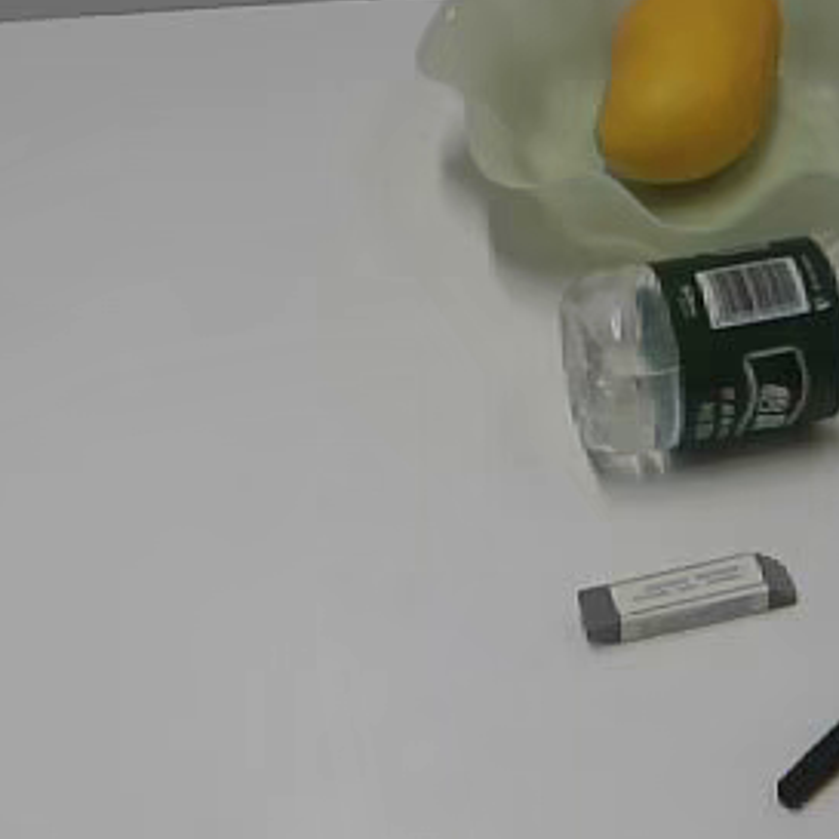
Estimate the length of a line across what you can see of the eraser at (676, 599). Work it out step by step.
Physical span ≈ 6.4 cm
Edges: (583, 621), (790, 574)
Span in pixels = sqrt((790 - 583)^2 + (621 - 574)^2) = 212 px
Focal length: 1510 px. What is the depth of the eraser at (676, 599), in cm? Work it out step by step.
Depth = focal length * physical span / span in pixels = 1510 * 6.4 / 212 = 45.6 cm
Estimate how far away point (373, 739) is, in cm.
42.5
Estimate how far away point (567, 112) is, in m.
0.619
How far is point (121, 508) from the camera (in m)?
0.488
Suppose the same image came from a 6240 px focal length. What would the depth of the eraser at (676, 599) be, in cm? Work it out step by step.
Depth = focal length * physical span / span in pixels = 6240 * 6.4 / 212 = 188.4 cm
